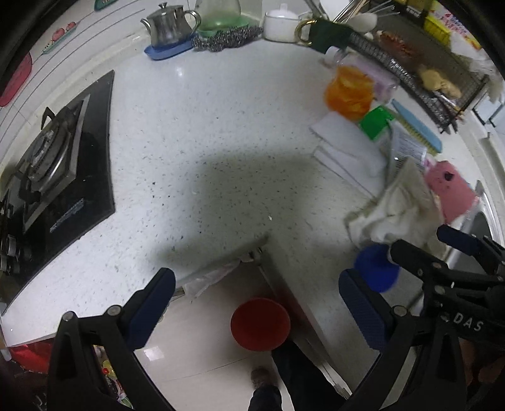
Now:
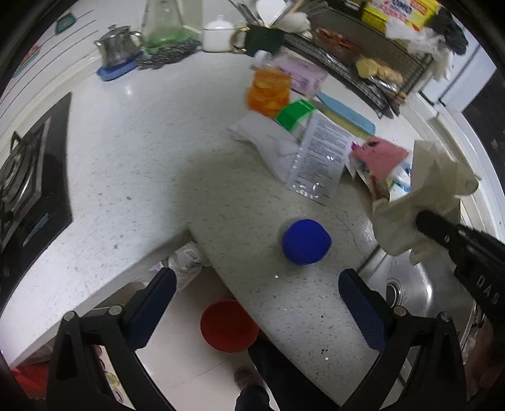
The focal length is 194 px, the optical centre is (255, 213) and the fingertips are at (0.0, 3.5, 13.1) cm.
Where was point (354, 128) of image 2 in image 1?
[424, 142]
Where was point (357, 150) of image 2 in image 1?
[432, 178]
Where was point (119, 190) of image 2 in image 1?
[180, 181]
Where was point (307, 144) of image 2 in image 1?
[394, 159]
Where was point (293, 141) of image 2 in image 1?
[379, 153]
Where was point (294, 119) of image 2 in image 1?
[380, 128]
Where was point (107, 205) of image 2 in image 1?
[163, 197]
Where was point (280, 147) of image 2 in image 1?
[368, 157]
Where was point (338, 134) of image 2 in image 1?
[419, 151]
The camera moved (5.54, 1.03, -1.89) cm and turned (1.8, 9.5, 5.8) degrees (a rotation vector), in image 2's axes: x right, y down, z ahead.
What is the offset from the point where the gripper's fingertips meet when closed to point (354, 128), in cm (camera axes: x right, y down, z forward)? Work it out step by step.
In image 1: (424, 142)
Lens distortion: too large to triangulate
Depth ~ 25.6 cm
Right of the camera ~ 15.7 cm
Down from the camera ~ -13.4 cm
Offset = (right, down, depth) - fingertips = (15.7, -13.4, 25.6) - (0.0, 3.5, 13.1) = (15.7, -16.9, 12.5) cm
If I closed now, would that point be between the fingertips? no
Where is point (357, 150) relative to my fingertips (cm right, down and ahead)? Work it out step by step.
In image 1: (432, 178)
Lens distortion: too large to triangulate
Depth ~ 21.6 cm
Right of the camera ~ 13.3 cm
Down from the camera ~ -8.1 cm
Offset = (right, down, depth) - fingertips = (13.3, -8.1, 21.6) - (0.0, 3.5, 13.1) = (13.3, -11.6, 8.5) cm
If I closed now, would that point be between the fingertips? no
